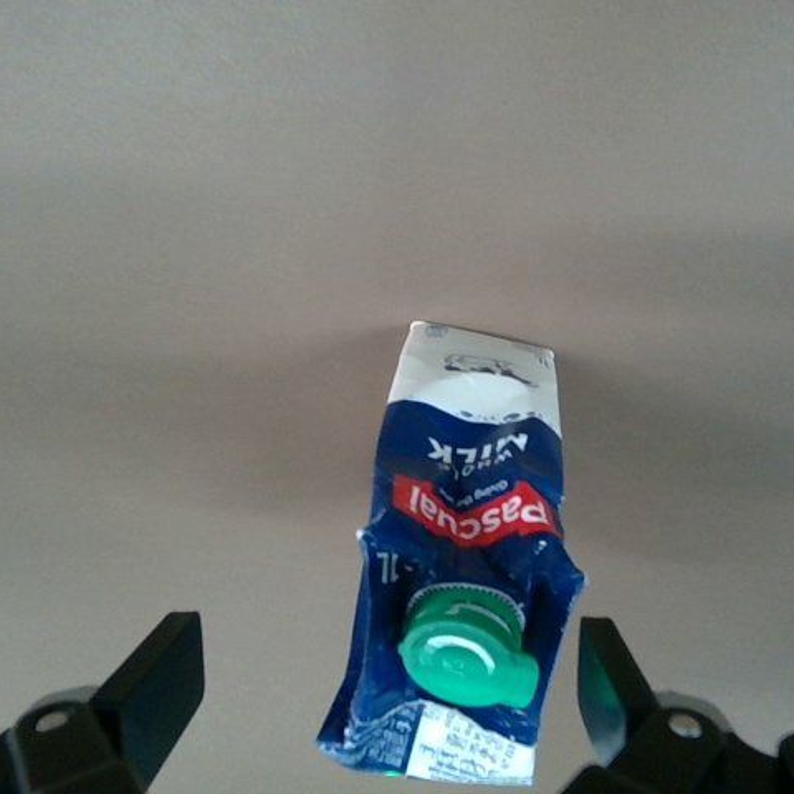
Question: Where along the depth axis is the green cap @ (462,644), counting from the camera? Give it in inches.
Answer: 6.1 inches

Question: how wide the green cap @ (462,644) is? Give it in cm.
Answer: 3.1 centimeters

